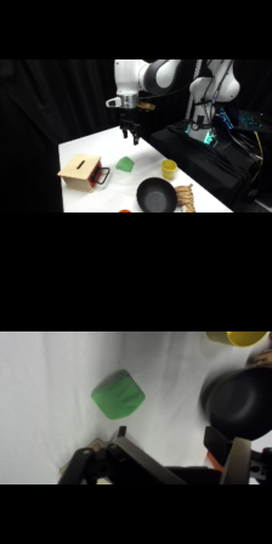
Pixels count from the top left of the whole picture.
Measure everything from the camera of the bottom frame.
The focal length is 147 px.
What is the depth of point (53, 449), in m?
0.38
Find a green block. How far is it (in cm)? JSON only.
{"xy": [118, 395], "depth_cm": 29.8}
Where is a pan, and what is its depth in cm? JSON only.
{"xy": [238, 402], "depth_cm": 37.4}
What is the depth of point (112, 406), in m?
0.31
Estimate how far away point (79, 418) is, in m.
0.36
